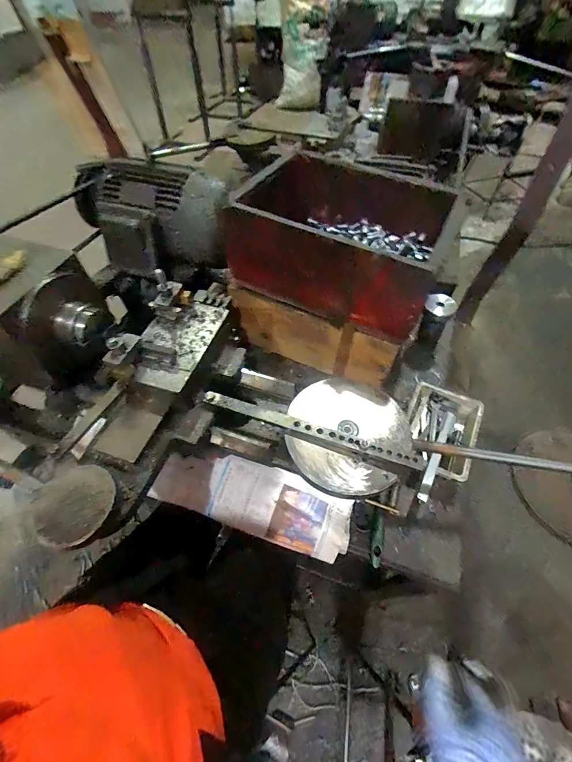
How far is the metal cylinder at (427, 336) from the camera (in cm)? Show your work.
Edge pixels: (445, 293), (413, 371)
Actual size ≈ 18.9 cm
Apparent size = √((445 - 413)² + (371 - 293)²) = 84 px
Focal length ≈ 330 px
Distance from the camera = focal length · actual size / apparent size = 330 · 18.9 / 84 = 74.2 cm
